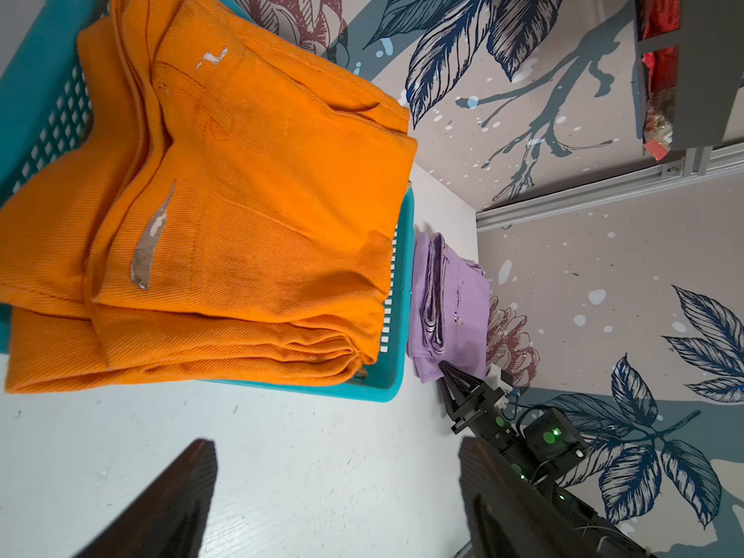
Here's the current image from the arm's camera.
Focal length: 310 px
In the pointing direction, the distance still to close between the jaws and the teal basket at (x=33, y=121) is 11.0 cm.
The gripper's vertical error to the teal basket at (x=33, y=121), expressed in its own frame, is 8.1 cm up.
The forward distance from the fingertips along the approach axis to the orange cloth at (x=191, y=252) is 11.6 cm.
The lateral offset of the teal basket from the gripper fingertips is 15.4 cm left.
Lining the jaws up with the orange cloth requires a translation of 9.2 cm left and 1.1 cm up.
